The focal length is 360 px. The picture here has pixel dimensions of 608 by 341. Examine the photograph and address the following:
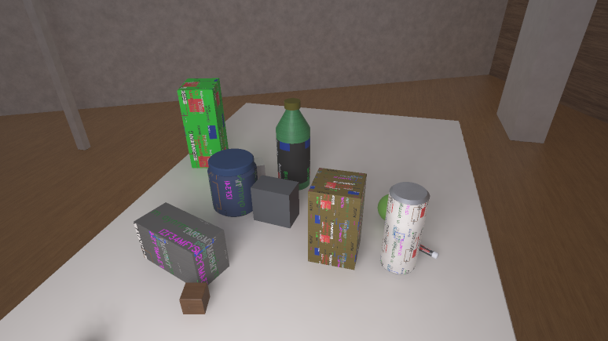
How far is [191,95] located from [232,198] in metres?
0.244

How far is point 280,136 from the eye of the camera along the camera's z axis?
681mm

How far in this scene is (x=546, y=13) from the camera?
2114mm

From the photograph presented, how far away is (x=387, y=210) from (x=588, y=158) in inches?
93.27

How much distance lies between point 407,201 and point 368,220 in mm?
185

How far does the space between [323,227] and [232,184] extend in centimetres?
18.7

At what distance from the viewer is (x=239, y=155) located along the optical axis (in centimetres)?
64.8

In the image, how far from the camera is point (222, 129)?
815 millimetres

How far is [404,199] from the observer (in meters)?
0.471

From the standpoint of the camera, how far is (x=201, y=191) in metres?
0.731

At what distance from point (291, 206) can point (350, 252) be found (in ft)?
0.449

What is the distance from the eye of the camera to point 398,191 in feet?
1.595

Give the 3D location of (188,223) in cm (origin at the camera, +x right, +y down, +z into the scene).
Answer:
(-16.9, 7.8, 52.7)

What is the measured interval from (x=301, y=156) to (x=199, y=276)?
297 mm

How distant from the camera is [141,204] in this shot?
2.280ft

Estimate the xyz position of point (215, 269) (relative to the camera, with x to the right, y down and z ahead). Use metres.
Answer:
(-0.128, 0.144, 0.524)

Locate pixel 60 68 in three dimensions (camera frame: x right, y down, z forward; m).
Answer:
(-1.424, -0.597, 2.132)

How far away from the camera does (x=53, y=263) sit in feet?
4.879
